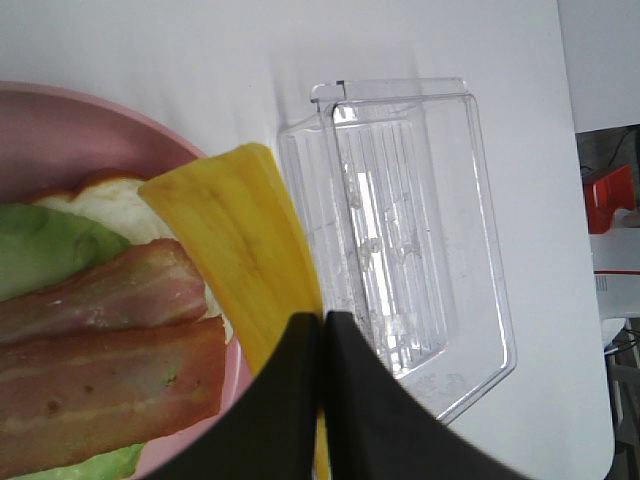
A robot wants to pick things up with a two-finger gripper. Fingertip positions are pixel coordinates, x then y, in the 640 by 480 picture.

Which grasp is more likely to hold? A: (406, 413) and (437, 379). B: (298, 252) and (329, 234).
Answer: B

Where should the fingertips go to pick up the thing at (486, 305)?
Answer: [[389, 58], [396, 141]]

